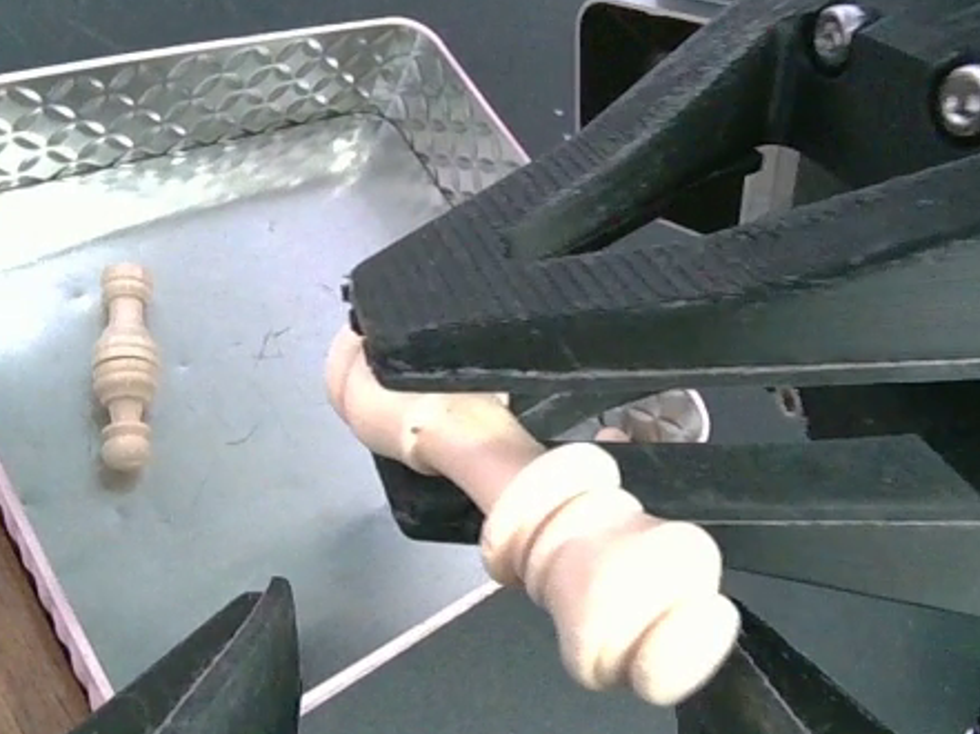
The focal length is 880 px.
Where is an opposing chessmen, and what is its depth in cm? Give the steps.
Pixel: (123, 356)
Opposite edges: (95, 365), (159, 370)
Span in the image = sqrt((159 - 95)**2 + (370 - 365)**2) = 64 px
Actual span ~ 1.6 cm
Depth = focal length * actual span / span in the image = 880 * 1.6 / 64 = 22.0 cm
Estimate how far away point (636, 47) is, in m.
0.164
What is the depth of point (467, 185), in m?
0.302
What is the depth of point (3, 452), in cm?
21.7
